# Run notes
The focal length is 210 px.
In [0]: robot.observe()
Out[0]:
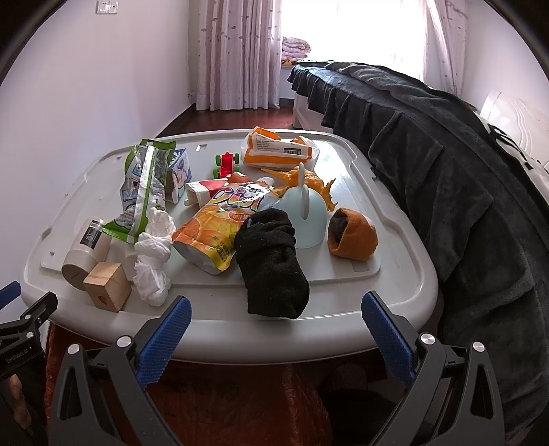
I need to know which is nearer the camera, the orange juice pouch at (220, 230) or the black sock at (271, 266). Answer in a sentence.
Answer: Between the orange juice pouch at (220, 230) and the black sock at (271, 266), the one that comes first in depth is the black sock.
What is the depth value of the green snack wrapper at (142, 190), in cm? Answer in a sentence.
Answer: The green snack wrapper at (142, 190) lies at roughly 19 cm from the camera.
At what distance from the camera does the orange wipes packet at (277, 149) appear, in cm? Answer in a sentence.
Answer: The orange wipes packet at (277, 149) lies at roughly 32 cm from the camera.
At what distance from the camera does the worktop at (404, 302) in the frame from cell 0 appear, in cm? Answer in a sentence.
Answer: In camera coordinates, the worktop at (404, 302) in the frame from cell 0 has a depth of 18 cm.
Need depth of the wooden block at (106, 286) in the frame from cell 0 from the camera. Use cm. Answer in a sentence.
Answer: The wooden block at (106, 286) in the frame from cell 0 has a depth from the camera of 14 cm.
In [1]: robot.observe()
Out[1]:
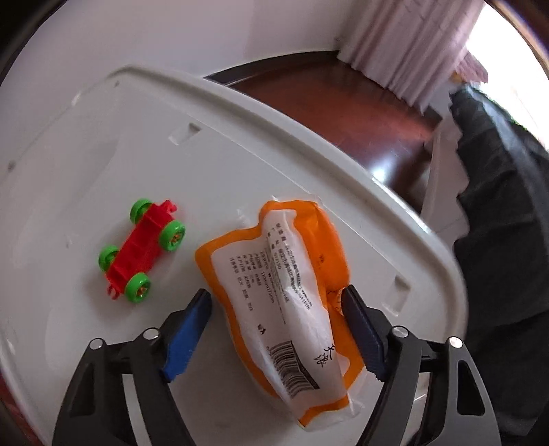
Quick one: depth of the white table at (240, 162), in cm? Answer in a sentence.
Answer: The white table at (240, 162) appears at a camera distance of 16 cm.
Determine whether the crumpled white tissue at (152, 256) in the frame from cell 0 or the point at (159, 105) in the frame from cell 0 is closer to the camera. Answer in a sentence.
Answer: Of the point at (159, 105) in the frame from cell 0 and the crumpled white tissue at (152, 256) in the frame from cell 0, the one nearer the lens is the crumpled white tissue at (152, 256) in the frame from cell 0.
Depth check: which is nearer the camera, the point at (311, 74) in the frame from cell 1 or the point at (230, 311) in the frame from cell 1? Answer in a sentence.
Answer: Between the point at (311, 74) in the frame from cell 1 and the point at (230, 311) in the frame from cell 1, the lens is nearest to the point at (230, 311) in the frame from cell 1.
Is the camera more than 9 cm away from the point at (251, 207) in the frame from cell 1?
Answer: Yes
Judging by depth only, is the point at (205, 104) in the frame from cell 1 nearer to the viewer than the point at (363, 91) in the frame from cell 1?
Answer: Yes
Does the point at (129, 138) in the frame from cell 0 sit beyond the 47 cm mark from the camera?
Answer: Yes
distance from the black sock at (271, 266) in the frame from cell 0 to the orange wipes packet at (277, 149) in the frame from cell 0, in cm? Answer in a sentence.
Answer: Measured in 3D, the distance from the black sock at (271, 266) in the frame from cell 0 to the orange wipes packet at (277, 149) in the frame from cell 0 is 23 cm.
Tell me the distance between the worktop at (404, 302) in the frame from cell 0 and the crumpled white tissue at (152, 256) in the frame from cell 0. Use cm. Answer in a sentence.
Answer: The segment joining the worktop at (404, 302) in the frame from cell 0 and the crumpled white tissue at (152, 256) in the frame from cell 0 has a length of 24 cm.
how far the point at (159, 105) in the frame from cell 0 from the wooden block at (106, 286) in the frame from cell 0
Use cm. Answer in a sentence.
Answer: distance from the point at (159, 105) in the frame from cell 0 to the wooden block at (106, 286) in the frame from cell 0 is roughly 149 cm
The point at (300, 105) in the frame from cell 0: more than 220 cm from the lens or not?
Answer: No
